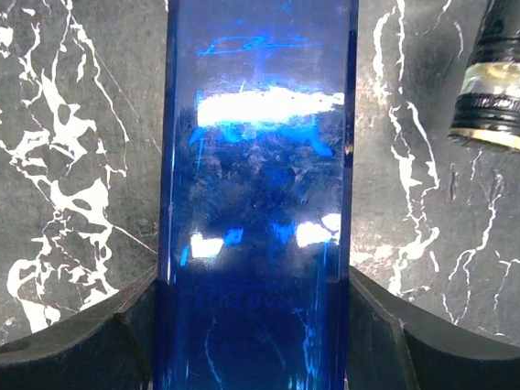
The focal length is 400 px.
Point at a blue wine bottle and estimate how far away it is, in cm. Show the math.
Location: (251, 343)
Endpoints: (160, 216), (349, 222)
Span in the image = sqrt((349 - 160)^2 + (222 - 216)^2) = 189 px
Real span ≈ 6.0 cm
Depth = focal length * real span / span in the image = 400 * 6.0 / 189 = 12.7 cm
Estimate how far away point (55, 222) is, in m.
0.193
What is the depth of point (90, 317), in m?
0.095
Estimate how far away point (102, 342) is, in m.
0.085
